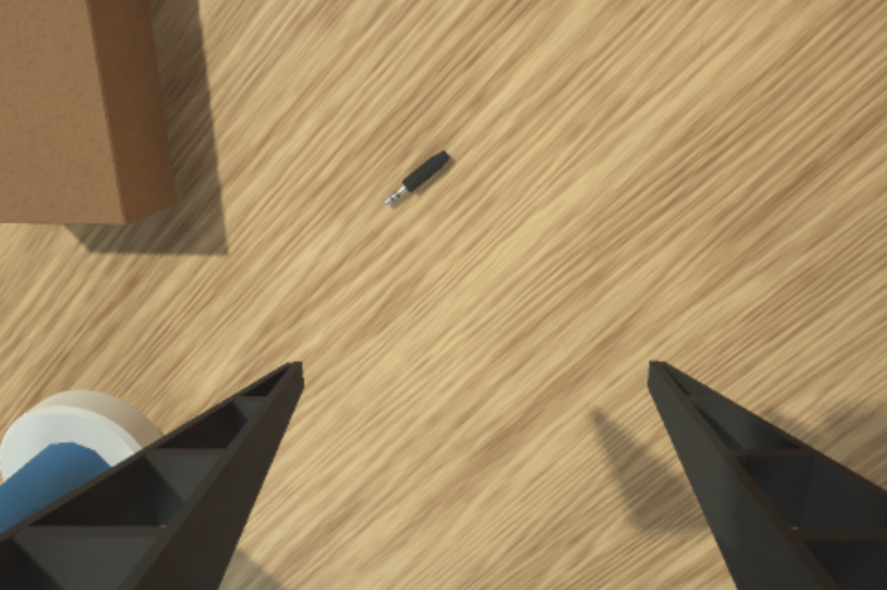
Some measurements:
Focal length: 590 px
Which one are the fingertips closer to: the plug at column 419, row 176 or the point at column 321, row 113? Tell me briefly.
Should be the plug at column 419, row 176.
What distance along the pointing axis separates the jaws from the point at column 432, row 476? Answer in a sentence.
It's 161 millimetres.
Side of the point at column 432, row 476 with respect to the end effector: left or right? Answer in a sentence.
That's left.
